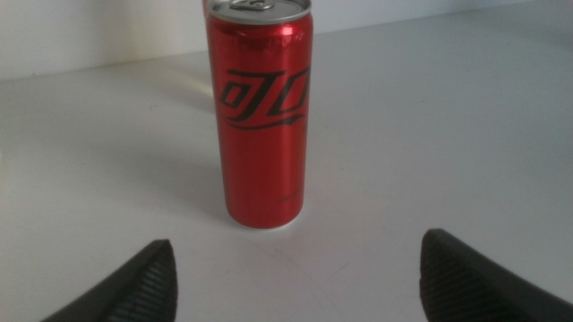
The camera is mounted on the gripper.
Which sits closer to the camera, the can at pixel x=260, y=112 or the point at x=190, y=265, in this frame? Answer: can at pixel x=260, y=112
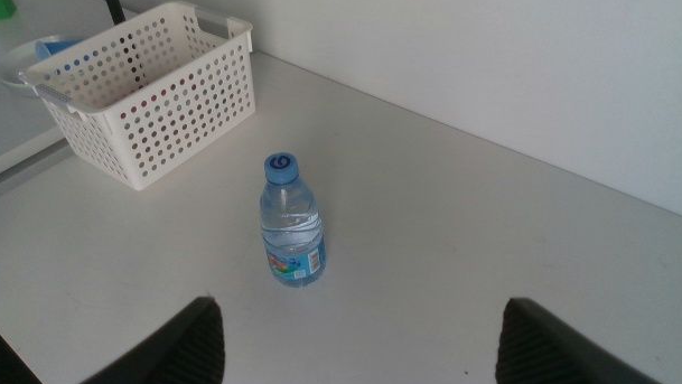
Which sits closer to the camera, the dustbin at pixel x=145, y=90 or the point at x=447, y=141, in this frame? Answer: dustbin at pixel x=145, y=90
